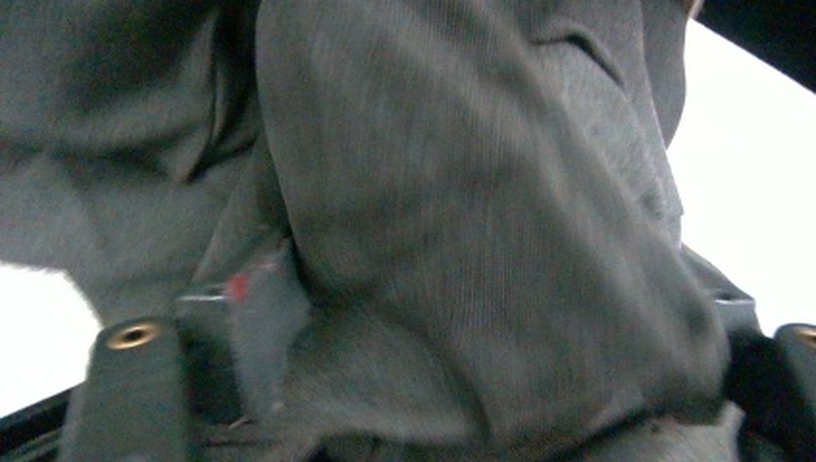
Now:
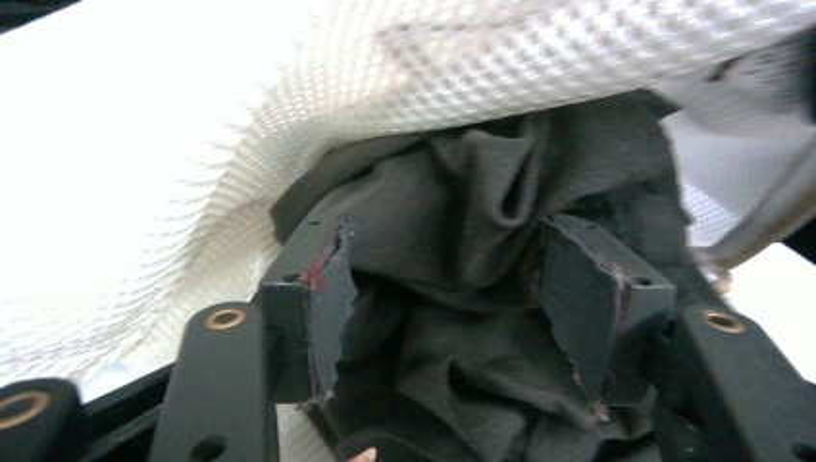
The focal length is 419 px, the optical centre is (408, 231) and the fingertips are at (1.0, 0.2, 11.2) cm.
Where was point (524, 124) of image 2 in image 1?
out of view
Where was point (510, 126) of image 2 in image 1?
out of view
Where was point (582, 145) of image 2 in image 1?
out of view
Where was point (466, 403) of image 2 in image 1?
[144, 182]
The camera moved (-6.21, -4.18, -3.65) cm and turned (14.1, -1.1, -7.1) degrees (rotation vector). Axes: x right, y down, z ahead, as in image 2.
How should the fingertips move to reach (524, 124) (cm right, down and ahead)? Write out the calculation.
Match in image 1: out of view, so can't triangulate
Depth: about 10.2 cm
Right of the camera = (x - centre x) * depth / focal length = (524 - 408) * 10.2 / 419 = 2.8 cm
Down from the camera = (y - centre y) * depth / focal length = (124 - 231) * 10.2 / 419 = -2.6 cm
From the fingertips = (right, down, depth) - fingertips = (2.8, -2.6, 10.2) - (1.0, 0.2, 11.2) = (1.8, -2.8, -1.0) cm
Is that point where the fingertips would close? no
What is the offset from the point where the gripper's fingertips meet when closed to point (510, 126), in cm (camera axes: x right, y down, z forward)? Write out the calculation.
Match in image 1: out of view, so can't triangulate
Depth: about 10.4 cm
Right of the camera = (x - centre x) * depth / focal length = (510 - 408) * 10.4 / 419 = 2.5 cm
Down from the camera = (y - centre y) * depth / focal length = (126 - 231) * 10.4 / 419 = -2.6 cm
From the fingertips = (right, down, depth) - fingertips = (2.5, -2.6, 10.4) - (1.0, 0.2, 11.2) = (1.5, -2.8, -0.8) cm
Is that point where the fingertips would close? no
